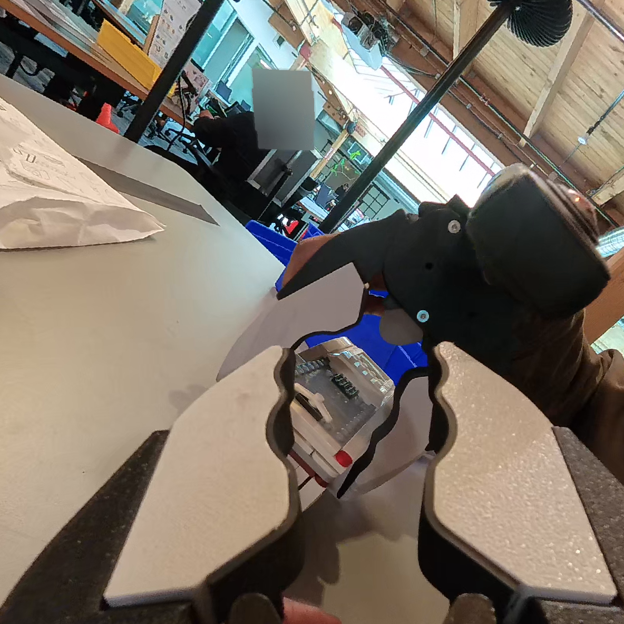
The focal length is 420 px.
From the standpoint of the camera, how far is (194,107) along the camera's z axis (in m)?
2.694

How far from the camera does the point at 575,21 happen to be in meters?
3.563

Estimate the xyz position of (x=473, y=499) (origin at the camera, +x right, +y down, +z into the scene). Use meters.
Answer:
(0.029, 0.034, 0.068)

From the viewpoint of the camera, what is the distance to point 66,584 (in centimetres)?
6.1

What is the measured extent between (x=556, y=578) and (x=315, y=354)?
0.680 ft

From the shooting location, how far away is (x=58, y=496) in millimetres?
169

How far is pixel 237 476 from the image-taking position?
0.078 metres

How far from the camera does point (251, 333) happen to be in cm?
21.5

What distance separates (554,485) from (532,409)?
2.3 centimetres

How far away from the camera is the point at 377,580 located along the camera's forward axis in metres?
0.243

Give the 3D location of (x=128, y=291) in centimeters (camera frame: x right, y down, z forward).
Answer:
(-13.3, -0.9, 34.3)

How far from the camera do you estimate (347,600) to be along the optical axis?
21.3cm

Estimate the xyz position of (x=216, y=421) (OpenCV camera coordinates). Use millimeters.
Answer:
(-20, 25, 94)

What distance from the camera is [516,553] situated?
0.057 meters
